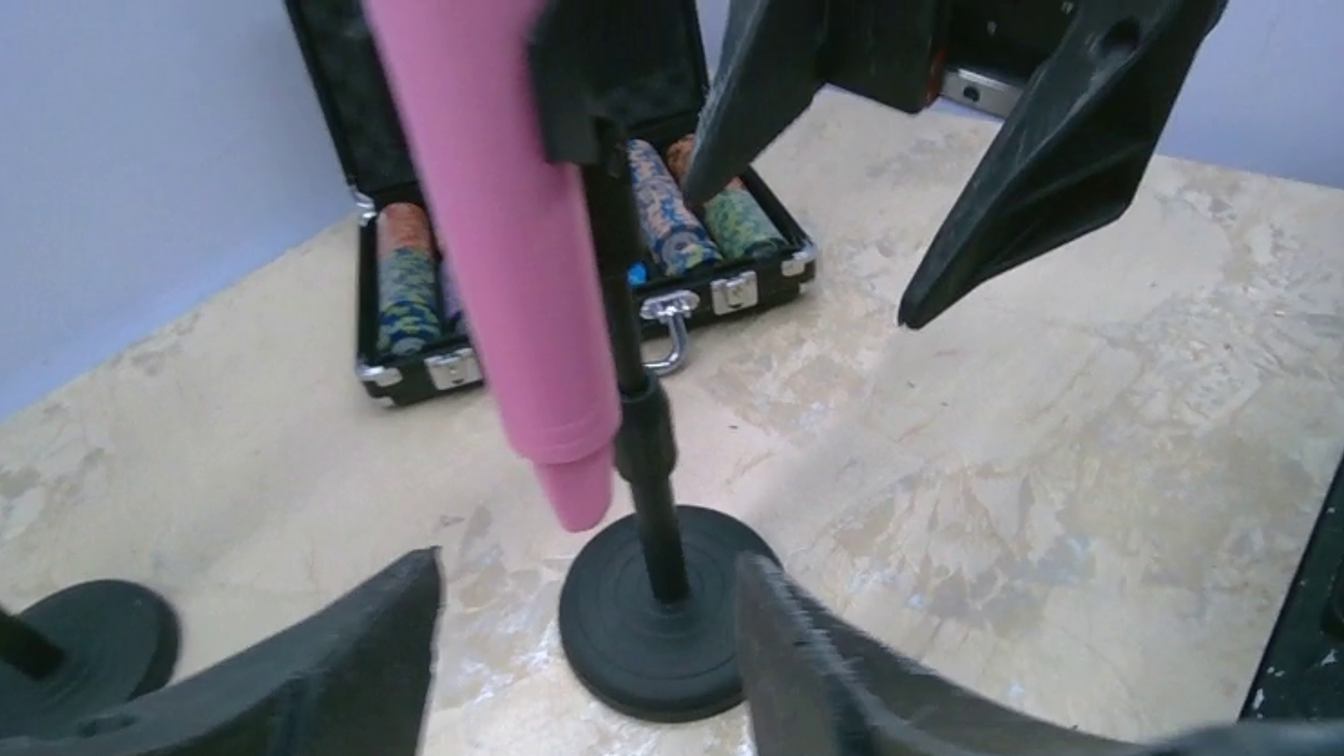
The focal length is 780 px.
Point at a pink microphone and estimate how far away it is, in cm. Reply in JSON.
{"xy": [508, 200], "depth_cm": 15.6}
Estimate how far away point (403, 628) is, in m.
0.125
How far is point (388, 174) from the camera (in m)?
0.621
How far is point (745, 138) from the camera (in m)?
0.267
